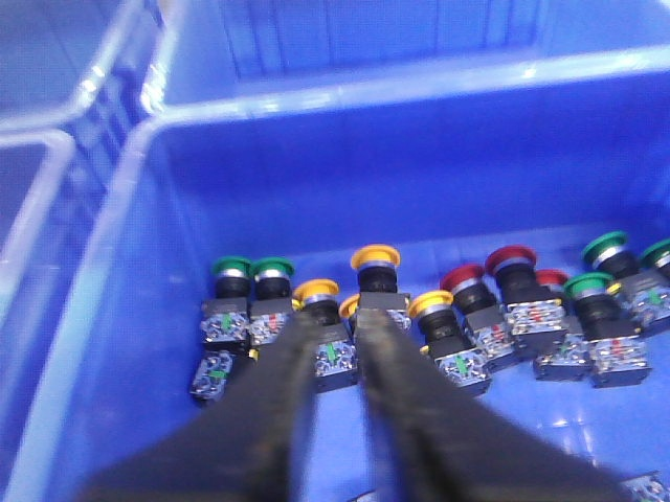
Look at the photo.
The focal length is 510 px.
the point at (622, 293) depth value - 38.3 cm
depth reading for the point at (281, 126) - 36.0 cm
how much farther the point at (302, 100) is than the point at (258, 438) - 28.9 cm
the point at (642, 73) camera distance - 35.2 cm
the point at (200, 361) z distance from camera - 39.5 cm
